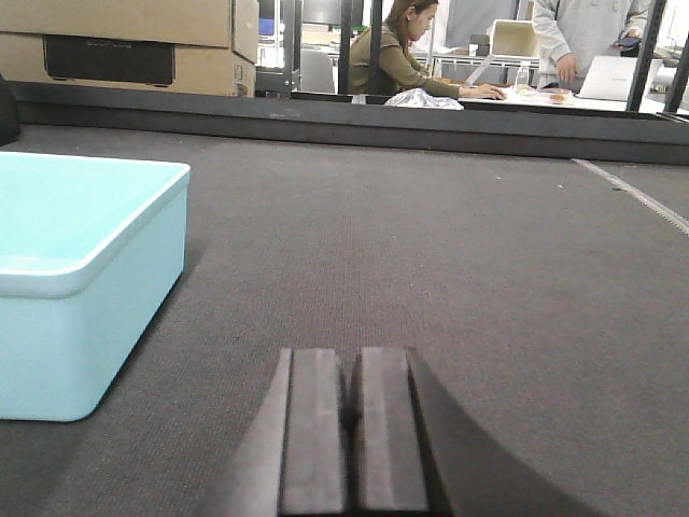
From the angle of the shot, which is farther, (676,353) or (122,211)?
(122,211)

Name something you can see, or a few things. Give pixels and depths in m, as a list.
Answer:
- bin (76, 281): 0.276 m

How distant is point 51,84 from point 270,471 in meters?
1.140

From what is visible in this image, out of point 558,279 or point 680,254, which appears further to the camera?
point 680,254

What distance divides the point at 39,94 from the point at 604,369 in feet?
3.510

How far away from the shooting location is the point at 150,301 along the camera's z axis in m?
0.402

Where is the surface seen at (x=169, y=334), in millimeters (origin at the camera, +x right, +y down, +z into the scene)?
(-130, 70, 404)

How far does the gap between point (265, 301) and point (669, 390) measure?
1.021ft

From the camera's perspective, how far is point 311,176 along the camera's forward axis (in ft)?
2.745

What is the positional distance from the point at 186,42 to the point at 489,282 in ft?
2.572

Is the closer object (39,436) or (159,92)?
(39,436)

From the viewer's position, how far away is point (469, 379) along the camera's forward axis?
1.229 ft

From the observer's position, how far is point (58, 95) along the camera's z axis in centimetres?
103.2

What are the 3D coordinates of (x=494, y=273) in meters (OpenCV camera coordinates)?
(0.155, 0.032, 0.542)

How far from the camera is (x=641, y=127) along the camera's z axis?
3.329 feet

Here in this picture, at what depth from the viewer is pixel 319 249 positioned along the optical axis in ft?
1.881

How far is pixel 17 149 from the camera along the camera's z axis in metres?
0.872

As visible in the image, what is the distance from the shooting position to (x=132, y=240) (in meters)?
0.349
